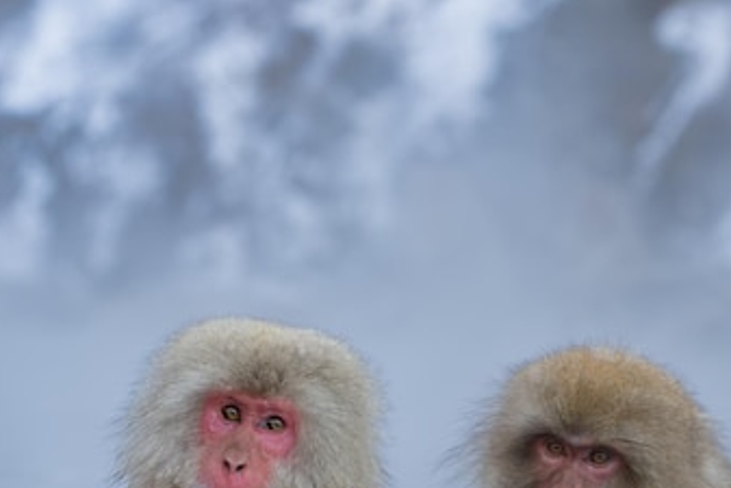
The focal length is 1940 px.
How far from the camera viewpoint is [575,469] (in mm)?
3895

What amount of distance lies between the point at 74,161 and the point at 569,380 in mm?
10154

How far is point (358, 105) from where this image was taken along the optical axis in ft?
46.8

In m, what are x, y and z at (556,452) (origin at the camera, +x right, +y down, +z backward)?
(0.39, 0.42, -3.92)

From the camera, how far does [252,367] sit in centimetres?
347

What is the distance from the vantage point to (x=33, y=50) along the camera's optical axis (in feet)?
46.3

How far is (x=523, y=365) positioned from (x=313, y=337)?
2.24ft

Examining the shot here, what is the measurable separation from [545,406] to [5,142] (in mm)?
10289

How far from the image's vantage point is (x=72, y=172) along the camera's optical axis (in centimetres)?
1370

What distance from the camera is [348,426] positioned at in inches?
139

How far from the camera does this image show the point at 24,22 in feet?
46.4

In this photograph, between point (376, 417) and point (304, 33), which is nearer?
point (376, 417)

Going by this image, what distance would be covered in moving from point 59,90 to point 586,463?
10669mm

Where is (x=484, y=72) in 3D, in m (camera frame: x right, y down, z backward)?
(0.88, -1.26, -14.28)

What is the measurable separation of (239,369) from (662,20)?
11.1m

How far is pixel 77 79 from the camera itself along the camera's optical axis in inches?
557

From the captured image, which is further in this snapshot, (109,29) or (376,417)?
(109,29)

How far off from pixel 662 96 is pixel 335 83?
2405 mm

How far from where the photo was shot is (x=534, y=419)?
391 centimetres

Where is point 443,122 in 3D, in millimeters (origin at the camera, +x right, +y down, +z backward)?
(569, -884, -14142)
